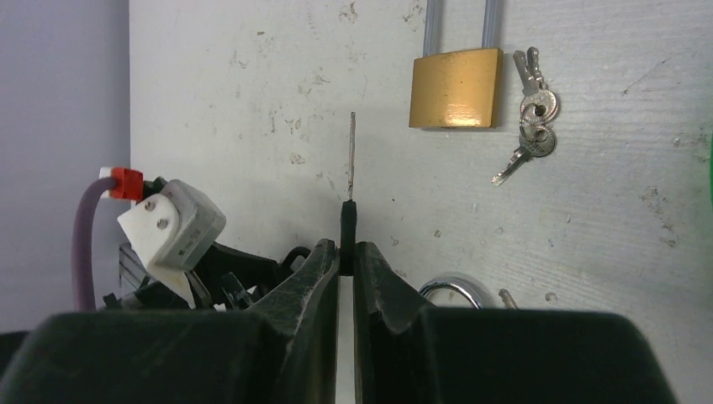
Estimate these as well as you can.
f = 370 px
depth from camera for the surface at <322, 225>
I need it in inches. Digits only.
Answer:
13.0
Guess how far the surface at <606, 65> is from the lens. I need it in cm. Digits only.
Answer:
18.2
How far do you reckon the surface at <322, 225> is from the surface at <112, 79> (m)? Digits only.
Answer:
0.566
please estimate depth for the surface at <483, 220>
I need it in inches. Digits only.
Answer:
9.1
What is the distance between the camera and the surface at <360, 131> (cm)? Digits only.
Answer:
29.3
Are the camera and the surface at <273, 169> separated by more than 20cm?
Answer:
Yes.
